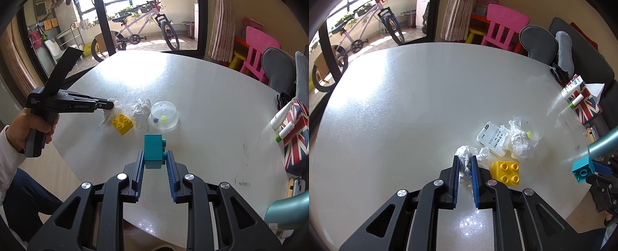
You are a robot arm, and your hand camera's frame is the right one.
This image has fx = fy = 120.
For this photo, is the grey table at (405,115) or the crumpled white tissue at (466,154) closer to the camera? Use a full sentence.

The grey table at (405,115) and the crumpled white tissue at (466,154) differ in depth, and the closer of them is the crumpled white tissue.

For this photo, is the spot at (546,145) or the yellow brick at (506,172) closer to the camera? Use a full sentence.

The spot at (546,145) and the yellow brick at (506,172) differ in depth, and the closer of them is the yellow brick at (506,172).

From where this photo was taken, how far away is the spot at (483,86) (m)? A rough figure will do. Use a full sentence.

The estimated depth of the spot at (483,86) from the camera is 0.22 m.

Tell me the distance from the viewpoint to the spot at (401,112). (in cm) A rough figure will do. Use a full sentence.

In this image, the depth of the spot at (401,112) is roughly 16 cm.

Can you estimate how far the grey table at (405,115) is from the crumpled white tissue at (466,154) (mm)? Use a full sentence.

The estimated distance from the grey table at (405,115) to the crumpled white tissue at (466,154) is 112 mm.

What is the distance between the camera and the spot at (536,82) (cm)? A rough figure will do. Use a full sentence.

In this image, the depth of the spot at (536,82) is roughly 29 cm.

